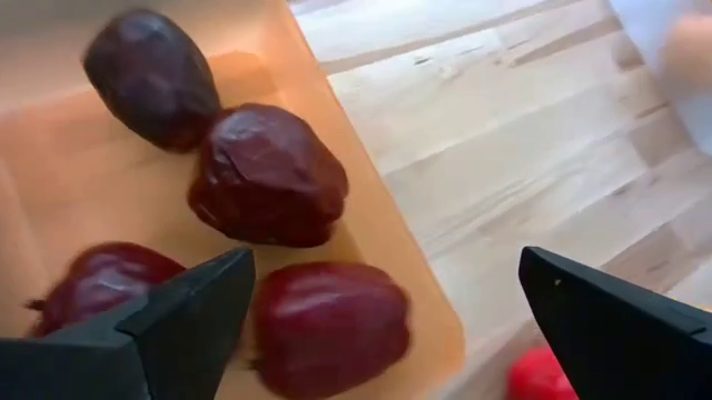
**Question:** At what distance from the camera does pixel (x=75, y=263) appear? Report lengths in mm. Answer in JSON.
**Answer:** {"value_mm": 158}

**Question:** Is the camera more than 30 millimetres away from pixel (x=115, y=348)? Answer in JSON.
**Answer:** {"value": true}

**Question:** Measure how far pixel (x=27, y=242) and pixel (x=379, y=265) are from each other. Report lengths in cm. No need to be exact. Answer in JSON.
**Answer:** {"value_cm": 21}

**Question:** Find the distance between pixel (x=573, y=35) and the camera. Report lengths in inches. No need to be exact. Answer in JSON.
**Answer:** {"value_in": 14}

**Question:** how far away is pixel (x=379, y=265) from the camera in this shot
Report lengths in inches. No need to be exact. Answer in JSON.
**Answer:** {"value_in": 10}

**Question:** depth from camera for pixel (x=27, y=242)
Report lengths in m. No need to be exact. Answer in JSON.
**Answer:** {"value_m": 0.20}

